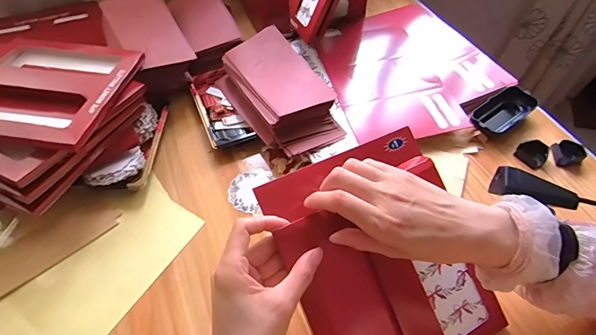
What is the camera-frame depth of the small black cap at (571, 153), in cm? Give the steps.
Opposite edges: (552, 153), (587, 153)
Physical span parallel to the image plane ≈ 5.0 cm
Span in pixels = 587 - 552 = 35 px
Focal length ≈ 370 px
Distance = focal length * physical span / span in pixels = 370 * 5.0 / 35 = 52.9 cm
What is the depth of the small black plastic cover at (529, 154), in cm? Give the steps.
Opposite edges: (519, 144), (544, 163)
Physical span parallel to the image plane ≈ 4.6 cm
Span in pixels = sqrt((544 - 519)^2 + (163 - 144)^2) = 31 px
Distance = focal length * physical span / span in pixels = 370 * 4.6 / 31 = 54.9 cm
